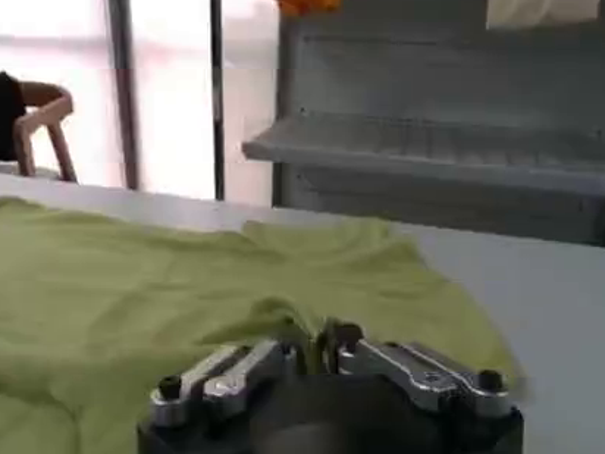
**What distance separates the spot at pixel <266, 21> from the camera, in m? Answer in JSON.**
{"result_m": 1.503}

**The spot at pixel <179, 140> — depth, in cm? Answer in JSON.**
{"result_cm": 184.1}

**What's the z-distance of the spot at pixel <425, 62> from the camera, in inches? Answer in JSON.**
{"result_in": 51.6}

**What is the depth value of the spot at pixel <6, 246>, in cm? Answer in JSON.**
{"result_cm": 44.6}

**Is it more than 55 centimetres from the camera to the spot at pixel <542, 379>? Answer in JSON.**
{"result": false}

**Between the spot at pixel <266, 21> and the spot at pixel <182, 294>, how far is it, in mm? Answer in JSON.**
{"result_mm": 1318}

